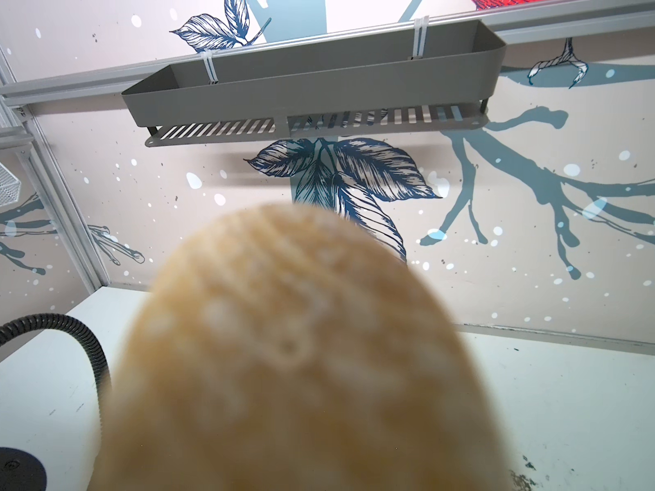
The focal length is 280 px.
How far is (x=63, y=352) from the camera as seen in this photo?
47.3 centimetres

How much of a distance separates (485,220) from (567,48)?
215 millimetres

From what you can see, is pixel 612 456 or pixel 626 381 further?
pixel 626 381

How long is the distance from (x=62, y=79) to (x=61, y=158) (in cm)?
20.1

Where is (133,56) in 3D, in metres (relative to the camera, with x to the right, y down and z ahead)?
(-0.333, -0.302, 0.436)

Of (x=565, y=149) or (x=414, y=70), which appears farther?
(x=565, y=149)

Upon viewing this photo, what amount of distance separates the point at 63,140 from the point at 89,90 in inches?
7.45

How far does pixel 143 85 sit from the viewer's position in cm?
33.4

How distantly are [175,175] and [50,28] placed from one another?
11.83 inches

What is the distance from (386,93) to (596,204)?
372 mm

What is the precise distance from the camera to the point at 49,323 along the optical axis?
163 millimetres

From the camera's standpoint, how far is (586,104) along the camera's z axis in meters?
0.380

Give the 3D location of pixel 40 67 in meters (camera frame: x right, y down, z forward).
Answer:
(-0.538, -0.311, 0.459)

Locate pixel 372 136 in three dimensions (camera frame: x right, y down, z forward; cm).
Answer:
(6.8, -15.9, 44.0)

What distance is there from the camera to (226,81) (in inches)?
15.03

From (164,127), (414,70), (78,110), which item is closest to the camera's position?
(414,70)

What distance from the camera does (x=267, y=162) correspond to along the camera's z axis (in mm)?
486

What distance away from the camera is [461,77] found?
0.247m

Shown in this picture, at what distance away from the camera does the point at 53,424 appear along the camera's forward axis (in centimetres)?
36.5

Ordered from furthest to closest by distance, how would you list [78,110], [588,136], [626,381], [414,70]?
[78,110] > [626,381] > [588,136] > [414,70]

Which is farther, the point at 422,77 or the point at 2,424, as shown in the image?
the point at 2,424

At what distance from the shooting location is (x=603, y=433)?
371 millimetres

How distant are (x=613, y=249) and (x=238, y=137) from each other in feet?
1.817
